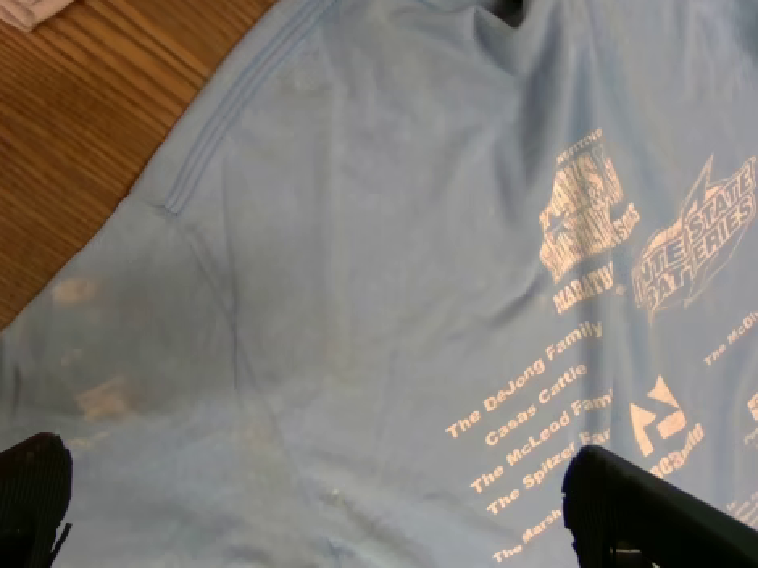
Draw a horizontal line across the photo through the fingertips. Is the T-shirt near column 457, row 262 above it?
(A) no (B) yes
B
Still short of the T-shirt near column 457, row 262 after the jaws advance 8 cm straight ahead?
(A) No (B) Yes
B
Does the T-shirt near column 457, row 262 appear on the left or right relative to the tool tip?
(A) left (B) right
B
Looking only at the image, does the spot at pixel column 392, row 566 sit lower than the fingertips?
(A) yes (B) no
A
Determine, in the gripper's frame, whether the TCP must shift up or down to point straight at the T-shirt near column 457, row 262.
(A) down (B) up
A
